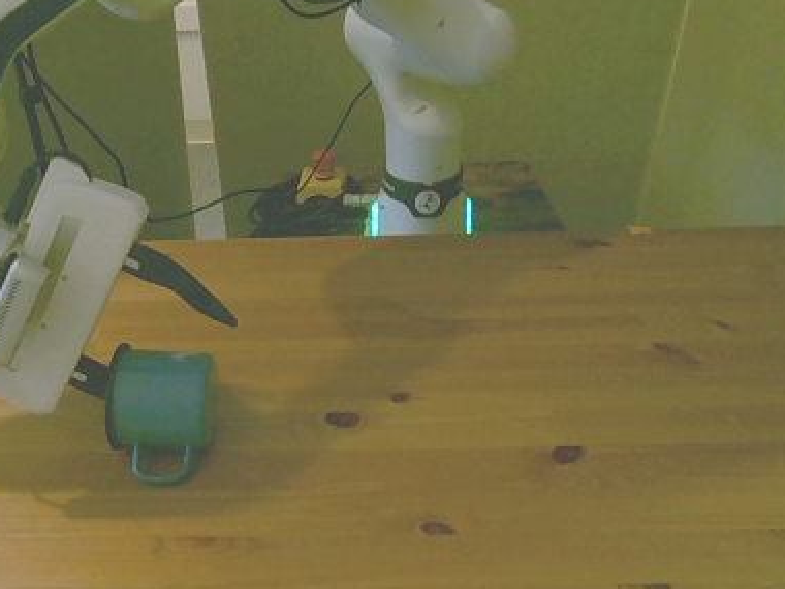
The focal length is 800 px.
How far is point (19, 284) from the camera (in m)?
0.60
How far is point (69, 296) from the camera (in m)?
0.62
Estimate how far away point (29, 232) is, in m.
0.60
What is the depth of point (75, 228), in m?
0.60
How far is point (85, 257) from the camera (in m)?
0.61
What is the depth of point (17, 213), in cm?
60.8
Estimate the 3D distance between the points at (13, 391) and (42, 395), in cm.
2.3
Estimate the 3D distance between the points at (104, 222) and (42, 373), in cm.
13.9
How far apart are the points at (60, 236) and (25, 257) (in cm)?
3.1
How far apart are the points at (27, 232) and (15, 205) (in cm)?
2.4
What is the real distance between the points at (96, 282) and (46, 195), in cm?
7.4
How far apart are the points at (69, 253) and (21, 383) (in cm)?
12.0
